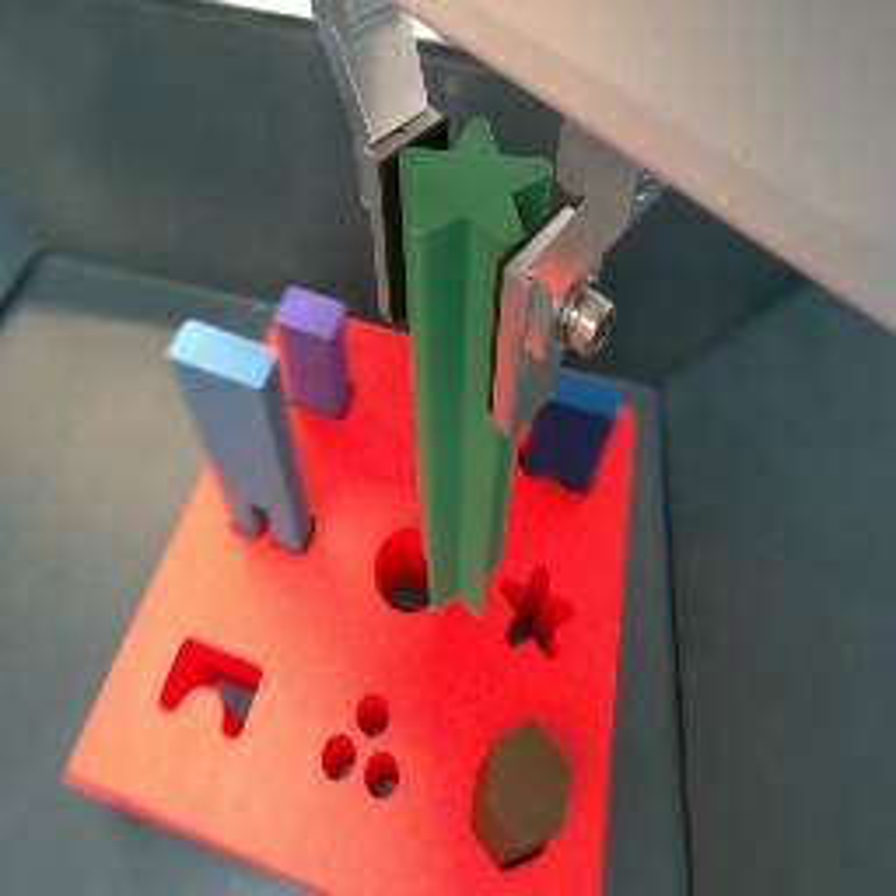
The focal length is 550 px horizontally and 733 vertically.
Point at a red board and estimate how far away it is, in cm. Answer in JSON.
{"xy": [341, 677], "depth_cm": 25.7}
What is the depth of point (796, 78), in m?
0.059
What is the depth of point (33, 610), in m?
0.312
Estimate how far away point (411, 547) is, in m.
0.300
